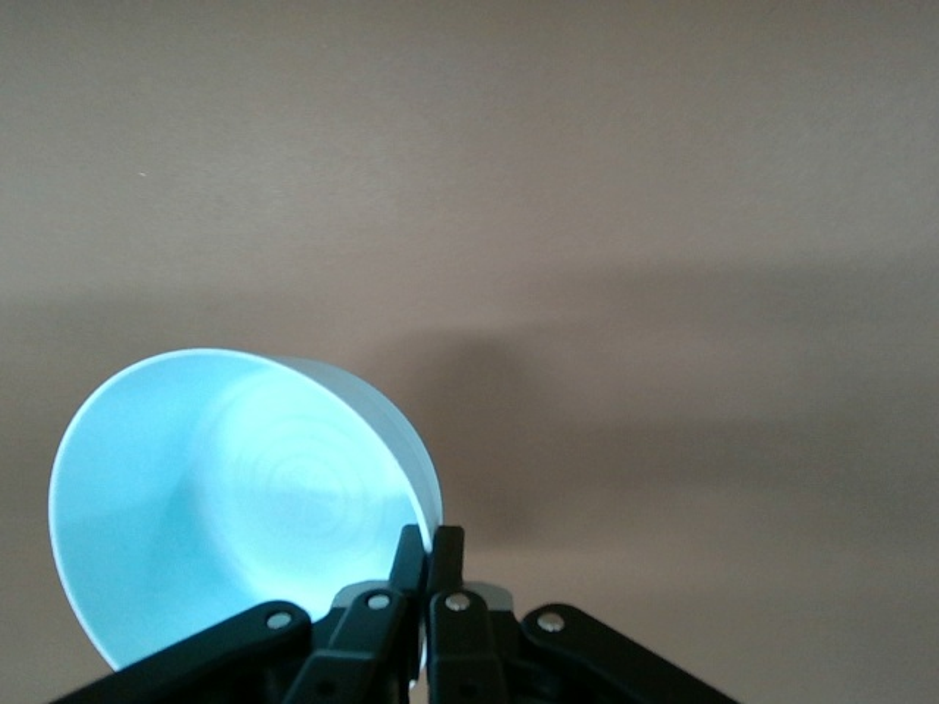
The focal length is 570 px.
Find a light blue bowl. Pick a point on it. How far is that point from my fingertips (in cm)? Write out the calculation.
Where the fingertips would meet: at (435, 561), depth ≈ 16.4 cm
Light blue bowl: at (226, 480), depth ≈ 19.9 cm
Ahead = object depth − fingertip depth = 19.9 − 16.4 = 3.5 cm
Right of the fingertips ≈ -7.6 cm
Down from the fingertips ≈ -1.5 cm
Total distance = √(ahead² + right² + down²) = √(3.5² + (-7.6)² + (-1.5)²) = 8.5 cm
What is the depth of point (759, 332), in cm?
27.1
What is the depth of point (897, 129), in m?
0.249
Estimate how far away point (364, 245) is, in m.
0.282
